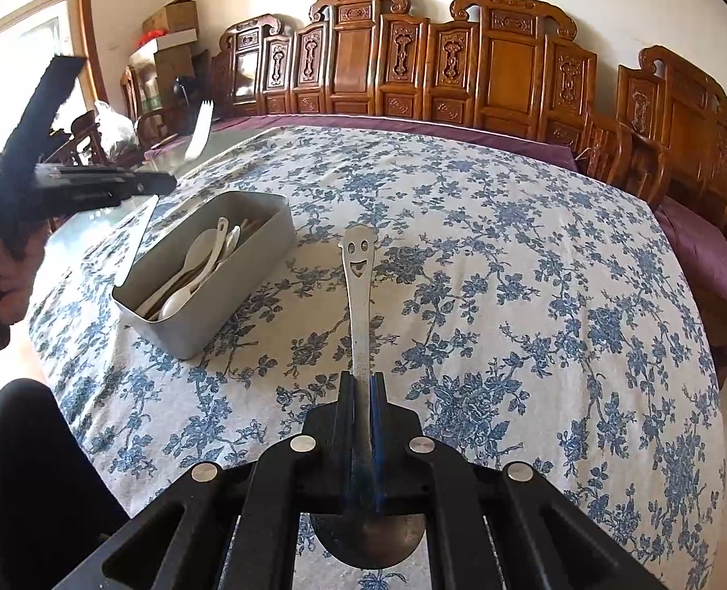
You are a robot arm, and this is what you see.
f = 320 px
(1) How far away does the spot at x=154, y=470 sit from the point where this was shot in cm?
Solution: 17.7 cm
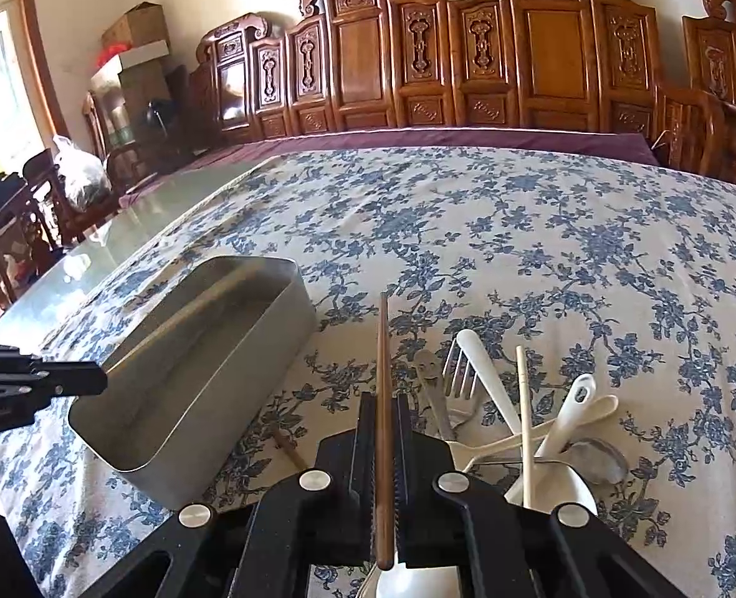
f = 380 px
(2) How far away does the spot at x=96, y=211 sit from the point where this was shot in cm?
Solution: 150.9 cm
